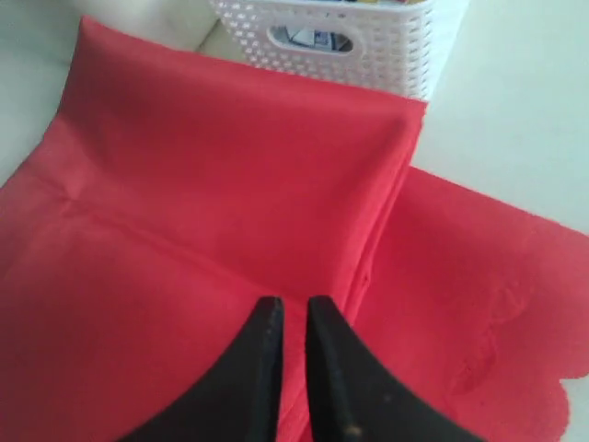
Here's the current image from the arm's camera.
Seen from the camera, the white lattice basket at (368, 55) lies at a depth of 257 mm.
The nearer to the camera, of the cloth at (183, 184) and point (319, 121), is point (319, 121).
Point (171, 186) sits 285 mm from the camera.
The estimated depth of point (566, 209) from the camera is 237 mm.
